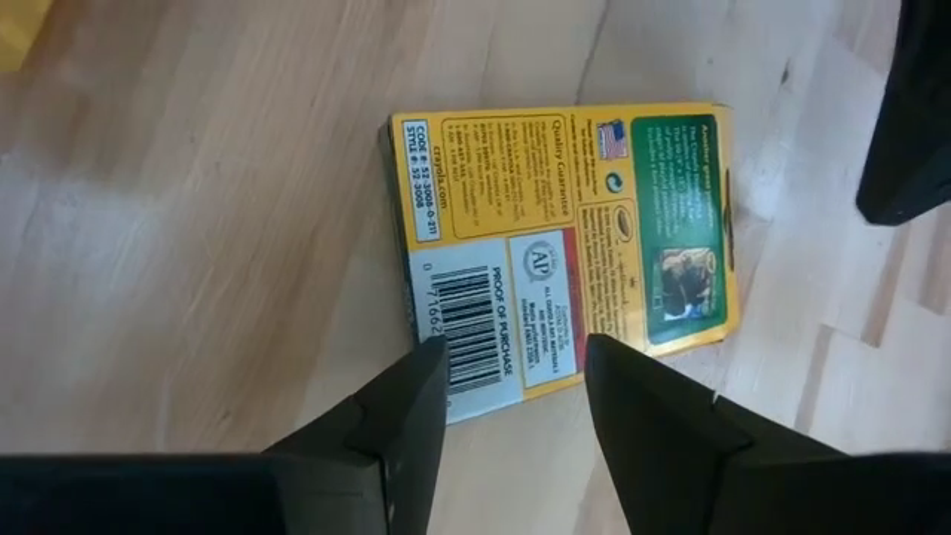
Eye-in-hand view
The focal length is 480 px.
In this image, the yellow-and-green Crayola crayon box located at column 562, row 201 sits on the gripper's right.
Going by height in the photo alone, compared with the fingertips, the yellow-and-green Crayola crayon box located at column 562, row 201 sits higher.
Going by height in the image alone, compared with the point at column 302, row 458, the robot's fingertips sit higher.
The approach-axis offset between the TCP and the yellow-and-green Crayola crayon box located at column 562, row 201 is 1 in.
